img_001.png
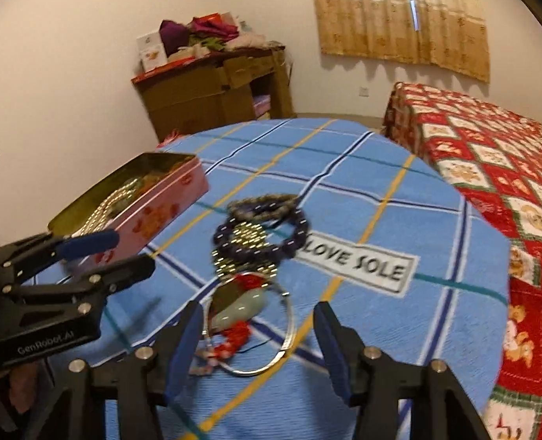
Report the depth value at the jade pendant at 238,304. ~151mm
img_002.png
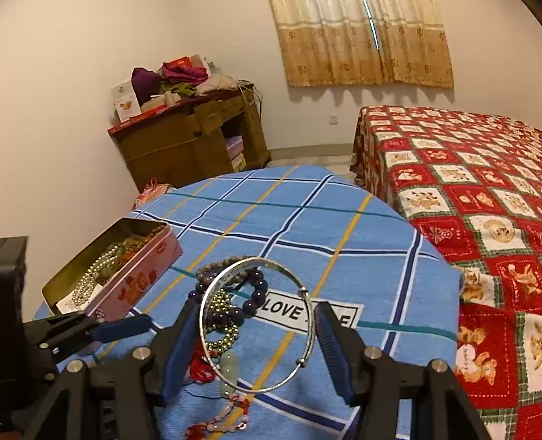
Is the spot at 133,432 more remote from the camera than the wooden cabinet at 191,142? no
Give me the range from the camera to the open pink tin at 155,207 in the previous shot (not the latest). ~233mm
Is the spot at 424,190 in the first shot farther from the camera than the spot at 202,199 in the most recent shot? no
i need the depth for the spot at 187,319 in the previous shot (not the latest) ~93mm
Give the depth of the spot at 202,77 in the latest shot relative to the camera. ~1437mm
